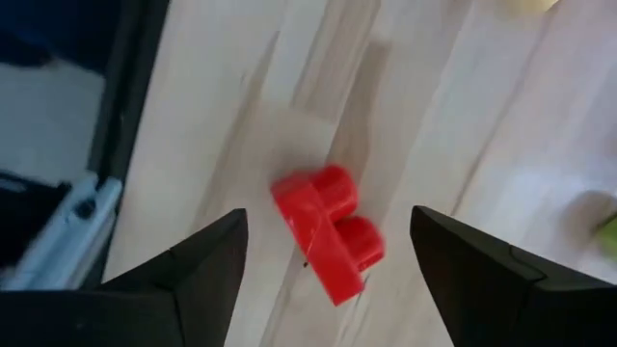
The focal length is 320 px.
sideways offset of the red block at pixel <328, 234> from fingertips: left by 0.001 m
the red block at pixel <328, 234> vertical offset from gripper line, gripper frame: down by 0.022 m
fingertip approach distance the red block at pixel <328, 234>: 0.030 m
